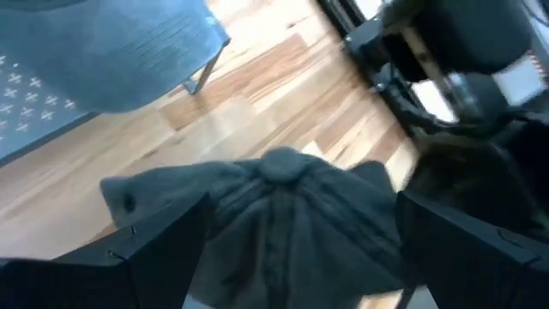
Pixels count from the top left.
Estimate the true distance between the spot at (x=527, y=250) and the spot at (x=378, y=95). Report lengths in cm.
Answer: Roughly 55.0 centimeters.
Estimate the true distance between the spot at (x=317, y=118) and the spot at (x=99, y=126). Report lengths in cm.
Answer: Roughly 32.5 centimeters.
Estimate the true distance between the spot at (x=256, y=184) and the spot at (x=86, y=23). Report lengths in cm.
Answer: Roughly 16.5 centimeters.
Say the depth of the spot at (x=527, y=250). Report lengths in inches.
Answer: 2.4 inches or so.
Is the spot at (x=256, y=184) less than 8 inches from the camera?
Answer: yes
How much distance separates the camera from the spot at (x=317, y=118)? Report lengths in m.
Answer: Somewhere near 0.485 meters.
